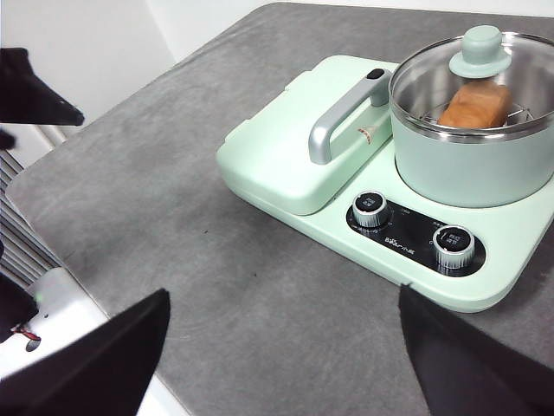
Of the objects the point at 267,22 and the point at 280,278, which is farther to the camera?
the point at 267,22

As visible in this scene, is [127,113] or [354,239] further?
[127,113]

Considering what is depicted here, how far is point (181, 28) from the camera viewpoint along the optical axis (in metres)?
1.331

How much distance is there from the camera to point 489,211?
1.189 ft

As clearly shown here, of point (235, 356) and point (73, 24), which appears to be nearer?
point (235, 356)

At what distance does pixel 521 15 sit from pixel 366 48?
26.4 cm

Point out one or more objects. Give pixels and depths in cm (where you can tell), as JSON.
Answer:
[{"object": "potato", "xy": [475, 105], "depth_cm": 34.2}, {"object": "glass lid", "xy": [480, 50]}, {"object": "steamer", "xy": [471, 170], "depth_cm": 33.6}]

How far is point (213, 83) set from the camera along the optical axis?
806mm

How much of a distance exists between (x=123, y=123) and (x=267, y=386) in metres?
0.628

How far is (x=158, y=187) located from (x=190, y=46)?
3.065 feet

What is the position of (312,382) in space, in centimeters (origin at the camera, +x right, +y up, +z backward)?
(2.6, -16.0, -35.7)

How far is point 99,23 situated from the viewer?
1256mm

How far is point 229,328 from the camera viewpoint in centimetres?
41.8

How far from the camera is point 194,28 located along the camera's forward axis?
50.47 inches

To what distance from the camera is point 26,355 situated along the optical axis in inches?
18.28

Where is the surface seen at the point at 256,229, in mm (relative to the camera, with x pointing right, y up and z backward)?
(-35, -29, -502)

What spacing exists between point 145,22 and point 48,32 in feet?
1.092

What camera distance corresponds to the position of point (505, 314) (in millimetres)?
351
